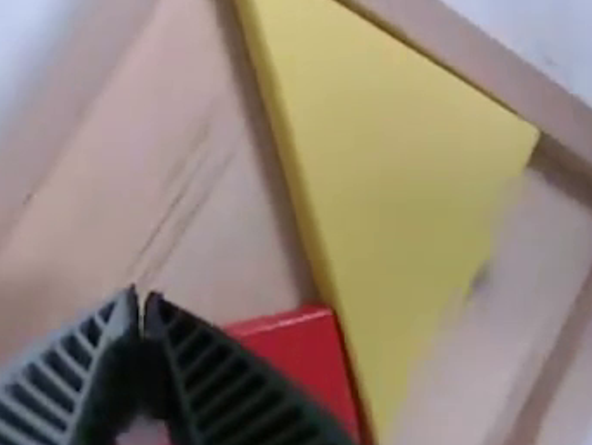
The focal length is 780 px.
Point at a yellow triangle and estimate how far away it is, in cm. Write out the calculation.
Location: (402, 160)
Endpoints: (292, 198), (535, 130)
Apparent span = √((535 − 292)² + (198 − 130)²) = 252 px
True span ≈ 5.1 cm
Depth = focal length × true span / apparent span = 780 × 5.1 / 252 = 15.8 cm
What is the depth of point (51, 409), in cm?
9.9
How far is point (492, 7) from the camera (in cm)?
15.9
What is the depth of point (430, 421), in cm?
15.0
